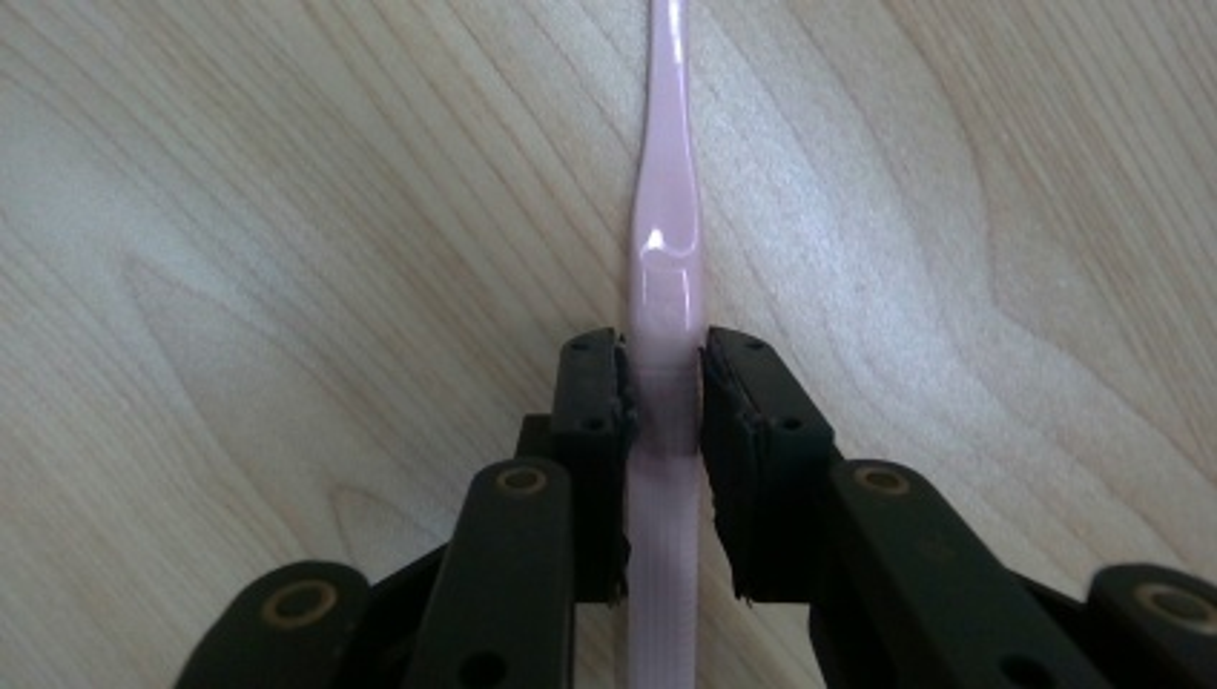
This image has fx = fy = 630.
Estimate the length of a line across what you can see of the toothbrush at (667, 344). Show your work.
True size ≈ 1.0 cm
Endpoints: (630, 344), (698, 344)
Size in pixels = 698 − 630 = 68 px
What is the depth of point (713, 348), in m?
0.091
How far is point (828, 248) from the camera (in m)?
0.112
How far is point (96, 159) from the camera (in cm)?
11.2
